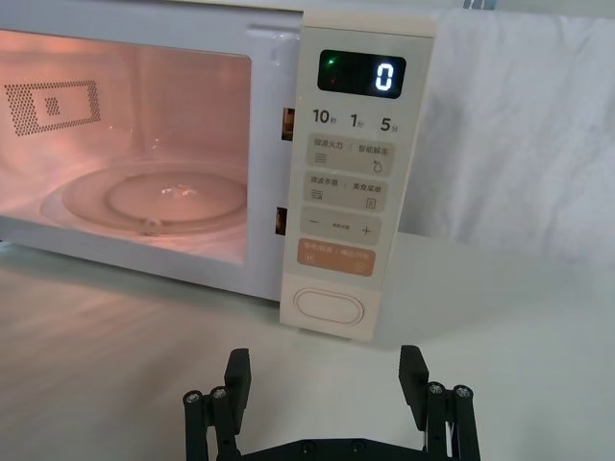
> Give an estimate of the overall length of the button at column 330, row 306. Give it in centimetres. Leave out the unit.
5.7
